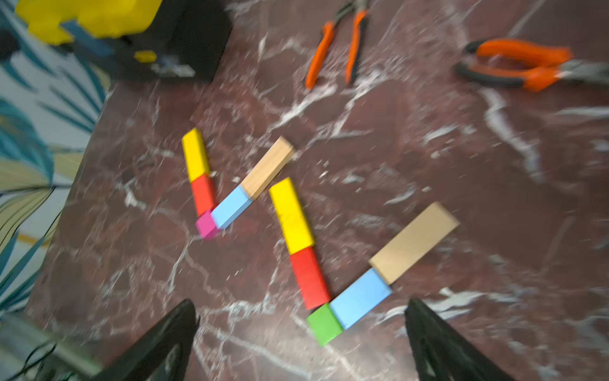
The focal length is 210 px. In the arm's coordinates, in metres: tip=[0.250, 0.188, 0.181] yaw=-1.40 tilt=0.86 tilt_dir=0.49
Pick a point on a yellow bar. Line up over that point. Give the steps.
Yellow bar: pixel (295, 226)
Where the gripper would land: (349, 284)
Offset right in the picture ≈ -0.064 m
Offset up in the picture ≈ 0.062 m
Picture right, in the arm's axes = (cos(yaw), sin(yaw)) = (cos(-1.40), sin(-1.40)) = (0.170, -0.985)
Picture up, in the arm's axes = (-sin(yaw), cos(yaw)) = (0.985, 0.170)
Move = offset right × picture right + offset up × picture up = -0.064 × (0.170, -0.985) + 0.062 × (0.985, 0.170) = (0.050, 0.074) m
Goal = tip + move = (0.250, 0.188) + (0.050, 0.074) = (0.300, 0.262) m
Length of the move = √(0.050² + 0.074²) = 0.089 m
Lined up to begin with (within 0.02 m)? 0.089 ≥ 0.02, so no
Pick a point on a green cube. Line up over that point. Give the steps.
Green cube: pixel (324, 324)
Where the gripper would land: (349, 284)
Offset right in the picture ≈ -0.029 m
Offset up in the picture ≈ -0.039 m
Picture right, in the arm's axes = (cos(yaw), sin(yaw)) = (cos(-1.40), sin(-1.40)) = (0.170, -0.985)
Picture up, in the arm's axes = (-sin(yaw), cos(yaw)) = (0.985, 0.170)
Move = offset right × picture right + offset up × picture up = -0.029 × (0.170, -0.985) + (-0.039) × (0.985, 0.170) = (-0.043, 0.022) m
Goal = tip + move = (0.250, 0.188) + (-0.043, 0.022) = (0.207, 0.210) m
Length of the move = √((-0.043)² + 0.022²) = 0.048 m
Lined up to begin with (within 0.02 m)? 0.048 ≥ 0.02, so no
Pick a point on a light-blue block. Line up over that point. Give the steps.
Light-blue block: pixel (369, 290)
Where the gripper would land: (349, 284)
Offset right in the picture ≈ 0.021 m
Offset up in the picture ≈ -0.005 m
Picture right, in the arm's axes = (cos(yaw), sin(yaw)) = (cos(-1.40), sin(-1.40)) = (0.170, -0.985)
Picture up, in the arm's axes = (-sin(yaw), cos(yaw)) = (0.985, 0.170)
Move = offset right × picture right + offset up × picture up = 0.021 × (0.170, -0.985) + (-0.005) × (0.985, 0.170) = (-0.001, -0.022) m
Goal = tip + move = (0.250, 0.188) + (-0.001, -0.022) = (0.249, 0.166) m
Length of the move = √((-0.001)² + (-0.022)²) = 0.022 m
Lined up to begin with (within 0.02 m)? 0.022 ≥ 0.02, so no
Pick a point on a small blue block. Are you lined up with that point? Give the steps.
Small blue block: pixel (238, 201)
Where the gripper would land: (349, 284)
Offset right in the picture ≈ -0.154 m
Offset up in the picture ≈ 0.100 m
Picture right, in the arm's axes = (cos(yaw), sin(yaw)) = (cos(-1.40), sin(-1.40)) = (0.170, -0.985)
Picture up, in the arm's axes = (-sin(yaw), cos(yaw)) = (0.985, 0.170)
Move = offset right × picture right + offset up × picture up = -0.154 × (0.170, -0.985) + 0.100 × (0.985, 0.170) = (0.072, 0.169) m
Goal = tip + move = (0.250, 0.188) + (0.072, 0.169) = (0.322, 0.357) m
Length of the move = √(0.072² + 0.169²) = 0.184 m
Lined up (within 0.02 m)? 0.184 ≥ 0.02, so no
